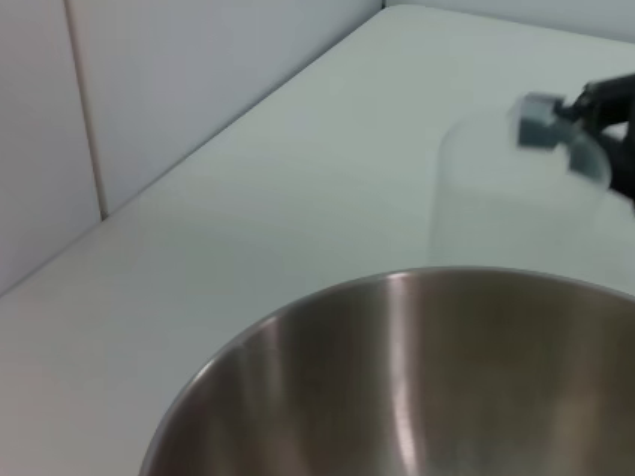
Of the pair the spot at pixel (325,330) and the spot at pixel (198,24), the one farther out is the spot at pixel (198,24).
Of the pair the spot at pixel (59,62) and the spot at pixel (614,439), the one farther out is the spot at pixel (59,62).
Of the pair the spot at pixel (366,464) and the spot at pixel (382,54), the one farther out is the spot at pixel (382,54).
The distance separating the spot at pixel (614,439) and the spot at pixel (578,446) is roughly 0.014 metres.
